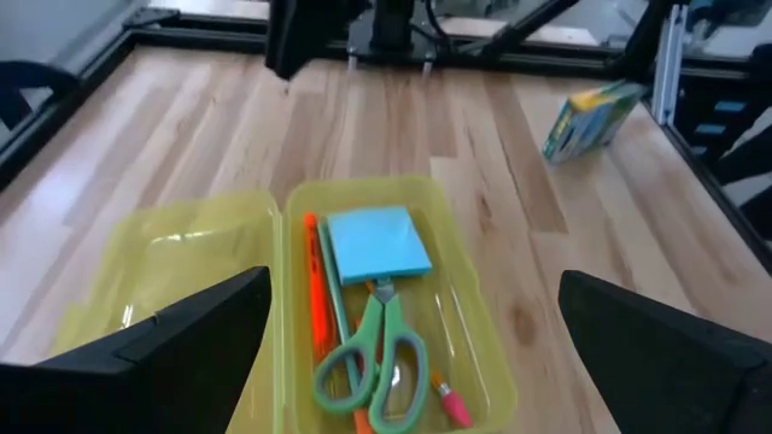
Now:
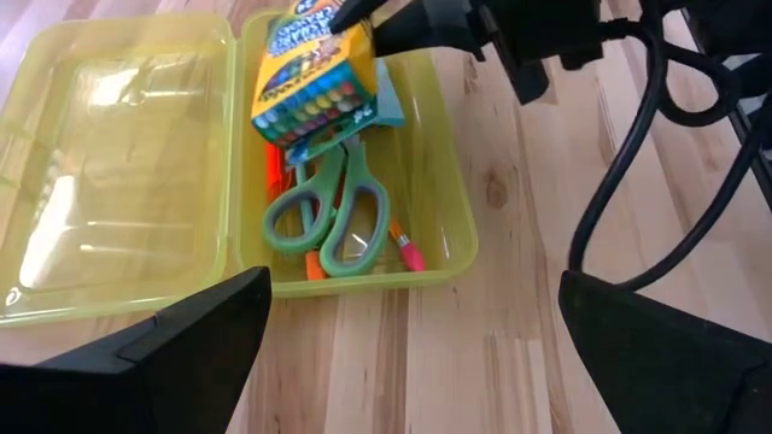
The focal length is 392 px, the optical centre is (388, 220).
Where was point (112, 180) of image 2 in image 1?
hidden
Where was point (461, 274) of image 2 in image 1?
[504, 420]
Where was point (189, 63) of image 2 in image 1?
[239, 232]
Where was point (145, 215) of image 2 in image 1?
hidden
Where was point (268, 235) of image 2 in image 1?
[319, 397]
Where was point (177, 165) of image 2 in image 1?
hidden
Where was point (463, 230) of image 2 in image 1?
[500, 372]
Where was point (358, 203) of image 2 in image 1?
[398, 354]
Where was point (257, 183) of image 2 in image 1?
[304, 343]
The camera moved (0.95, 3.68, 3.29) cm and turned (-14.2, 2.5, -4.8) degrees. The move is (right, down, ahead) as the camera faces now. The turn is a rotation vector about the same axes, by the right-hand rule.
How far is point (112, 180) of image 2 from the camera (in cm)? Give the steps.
Same point in image 1: hidden, so can't triangulate
Estimated depth ≈ 25.1 cm
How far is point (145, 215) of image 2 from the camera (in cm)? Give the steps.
Same point in image 1: hidden, so can't triangulate
Estimated depth ≈ 24.5 cm
